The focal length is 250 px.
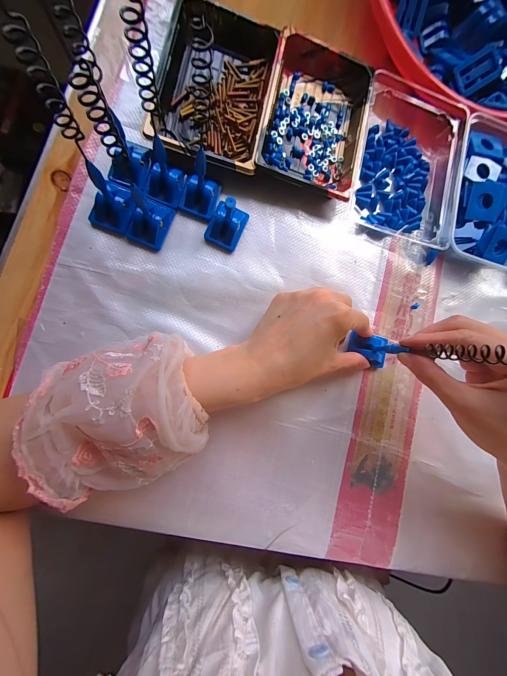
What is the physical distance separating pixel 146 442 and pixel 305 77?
0.407 m

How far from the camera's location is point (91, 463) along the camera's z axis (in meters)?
0.170

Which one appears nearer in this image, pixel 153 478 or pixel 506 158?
pixel 153 478

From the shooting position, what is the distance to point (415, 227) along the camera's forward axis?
11.33 inches

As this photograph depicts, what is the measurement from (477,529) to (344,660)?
0.763 feet

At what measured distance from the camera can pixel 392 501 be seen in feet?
0.880

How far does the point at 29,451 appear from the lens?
15.2 centimetres

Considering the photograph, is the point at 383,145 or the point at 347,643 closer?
the point at 347,643

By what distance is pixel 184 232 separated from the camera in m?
0.252

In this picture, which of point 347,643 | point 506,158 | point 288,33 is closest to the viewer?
point 347,643

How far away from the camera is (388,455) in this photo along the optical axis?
270 millimetres

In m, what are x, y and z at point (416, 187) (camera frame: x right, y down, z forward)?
(0.193, -0.178, 0.292)

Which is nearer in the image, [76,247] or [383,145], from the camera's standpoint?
[76,247]

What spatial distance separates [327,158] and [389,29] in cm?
15.6

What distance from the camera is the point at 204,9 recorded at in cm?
25.0

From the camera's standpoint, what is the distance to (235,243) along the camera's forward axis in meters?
0.254

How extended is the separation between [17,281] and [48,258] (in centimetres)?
3.4

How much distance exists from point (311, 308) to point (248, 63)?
293 millimetres

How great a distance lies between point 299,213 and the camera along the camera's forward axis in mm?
273

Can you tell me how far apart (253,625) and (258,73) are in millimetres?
550

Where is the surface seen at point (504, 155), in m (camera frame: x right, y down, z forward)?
(0.292, -0.212, 0.286)

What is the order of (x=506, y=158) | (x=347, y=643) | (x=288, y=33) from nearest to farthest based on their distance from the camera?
1. (x=347, y=643)
2. (x=288, y=33)
3. (x=506, y=158)

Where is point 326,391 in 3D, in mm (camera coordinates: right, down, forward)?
(79, 58, 264)
